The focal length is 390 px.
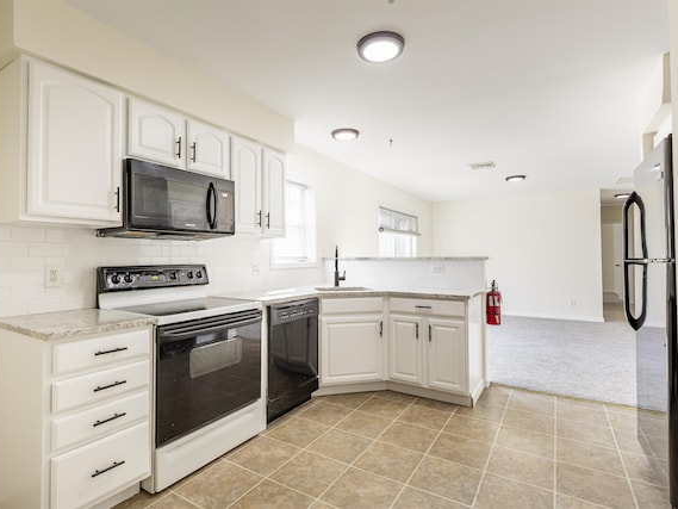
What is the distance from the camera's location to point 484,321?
3.47 metres

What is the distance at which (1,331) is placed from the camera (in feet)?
5.94

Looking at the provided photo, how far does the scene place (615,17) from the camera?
204 cm

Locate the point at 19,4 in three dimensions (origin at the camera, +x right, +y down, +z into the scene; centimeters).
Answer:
(-146, -114, 171)

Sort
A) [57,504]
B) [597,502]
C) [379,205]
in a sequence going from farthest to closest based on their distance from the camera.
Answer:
[379,205]
[597,502]
[57,504]

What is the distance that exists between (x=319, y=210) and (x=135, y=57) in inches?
99.1

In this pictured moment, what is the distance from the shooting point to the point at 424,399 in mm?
3225

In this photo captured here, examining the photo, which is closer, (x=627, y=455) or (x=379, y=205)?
(x=627, y=455)

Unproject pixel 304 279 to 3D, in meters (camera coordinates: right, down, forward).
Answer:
(-0.38, 0.27, 4.15)

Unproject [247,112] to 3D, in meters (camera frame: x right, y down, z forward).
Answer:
(-0.71, -1.09, 2.94)

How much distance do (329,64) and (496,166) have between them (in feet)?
11.4

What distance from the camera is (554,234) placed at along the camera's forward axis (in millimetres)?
7295

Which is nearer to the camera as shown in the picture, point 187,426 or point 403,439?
point 187,426

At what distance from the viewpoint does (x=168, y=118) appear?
93.8 inches

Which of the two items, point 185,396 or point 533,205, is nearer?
point 185,396

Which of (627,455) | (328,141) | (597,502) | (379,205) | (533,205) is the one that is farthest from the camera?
(533,205)

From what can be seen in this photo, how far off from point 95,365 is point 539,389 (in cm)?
342

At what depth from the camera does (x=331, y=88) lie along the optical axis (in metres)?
2.83

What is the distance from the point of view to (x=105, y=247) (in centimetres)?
232

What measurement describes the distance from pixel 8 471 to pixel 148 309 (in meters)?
0.94

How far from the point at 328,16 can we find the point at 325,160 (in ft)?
8.49

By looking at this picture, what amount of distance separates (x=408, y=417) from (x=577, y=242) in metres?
5.86

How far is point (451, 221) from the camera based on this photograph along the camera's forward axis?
8359mm
